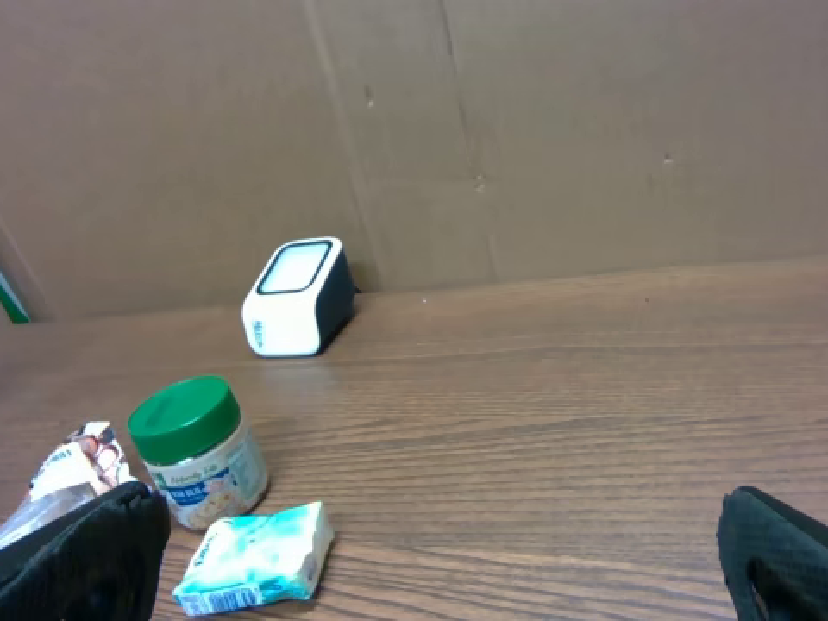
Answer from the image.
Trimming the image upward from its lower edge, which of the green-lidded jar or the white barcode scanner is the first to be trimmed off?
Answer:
the green-lidded jar
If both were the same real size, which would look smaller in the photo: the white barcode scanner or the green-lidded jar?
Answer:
the white barcode scanner
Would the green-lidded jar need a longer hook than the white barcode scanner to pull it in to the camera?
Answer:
no
